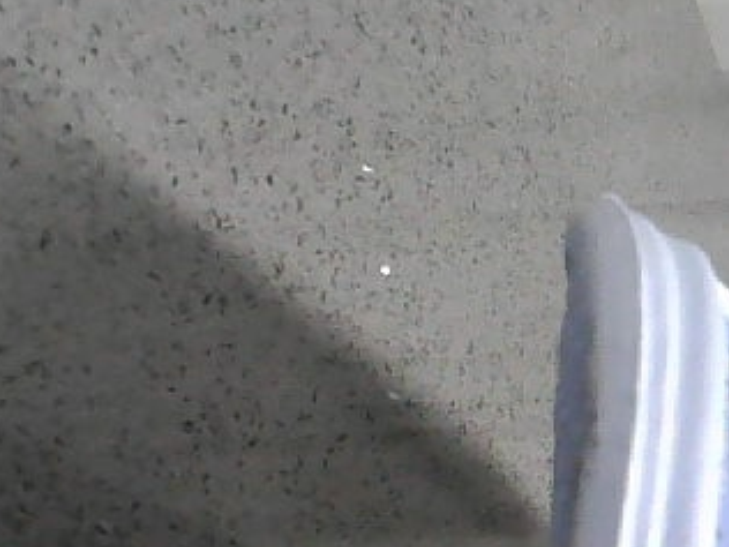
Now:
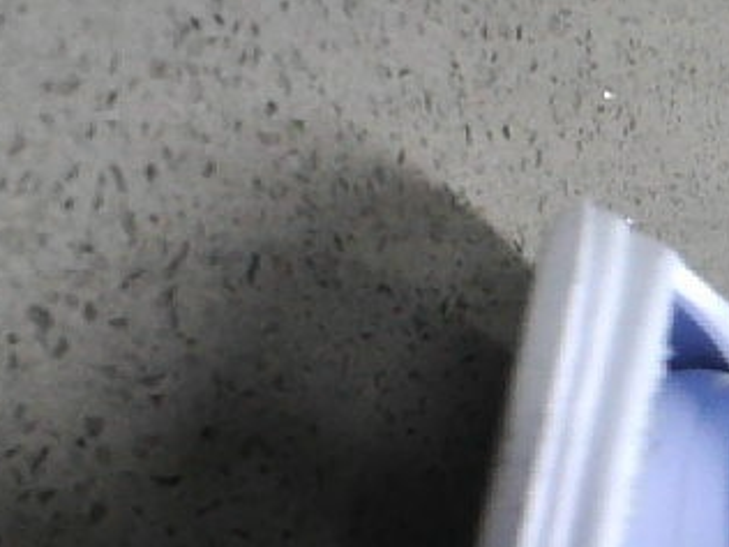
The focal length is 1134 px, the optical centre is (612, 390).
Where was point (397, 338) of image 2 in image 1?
[164, 315]
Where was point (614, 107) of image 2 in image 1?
[373, 179]
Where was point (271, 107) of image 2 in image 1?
[66, 127]
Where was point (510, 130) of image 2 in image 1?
[274, 179]
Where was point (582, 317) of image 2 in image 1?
moved
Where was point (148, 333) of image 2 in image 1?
out of view
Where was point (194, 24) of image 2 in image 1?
[10, 61]
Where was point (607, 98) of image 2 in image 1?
[366, 171]
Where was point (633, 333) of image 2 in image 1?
moved
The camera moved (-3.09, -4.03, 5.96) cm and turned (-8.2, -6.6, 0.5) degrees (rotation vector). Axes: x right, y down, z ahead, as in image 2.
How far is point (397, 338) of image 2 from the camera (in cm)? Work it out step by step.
Match in image 1: (164, 315)
Lens distortion: small
Without the rotation = (164, 315) rotated by (8.2, 6.6, -0.5) degrees = (301, 158)
Disparity in y = 158 − 338 = -180 px
Pixels from centre = 158 − 390 = -232 px
Depth = (focal length × move down − pixels from centre × move ahead) ÷ disparity = (1134 × (-4.03) − (-232) × 5.96) ÷ (-180) = (-4570.02 − (-1382.72)) ÷ (-180) = -3187.3 ÷ (-180) = 17.7 cm
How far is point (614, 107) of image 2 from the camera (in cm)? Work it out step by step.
Match in image 1: (373, 179)
Lens distortion: small
Without the rotation = (373, 179) rotated by (8.2, 6.6, -0.5) degrees = (498, 12)
Disparity in x = 498 − 614 = -116 px
Pixels from centre = 498 − 612 = -114 px
Depth = (focal length × move right − pixels from centre × move ahead) ÷ disparity = (1134 × (-3.09) − (-114) × 5.96) ÷ (-116) = (-3504.06 − (-679.44)) ÷ (-116) = -2824.62 ÷ (-116) = 24.4 cm
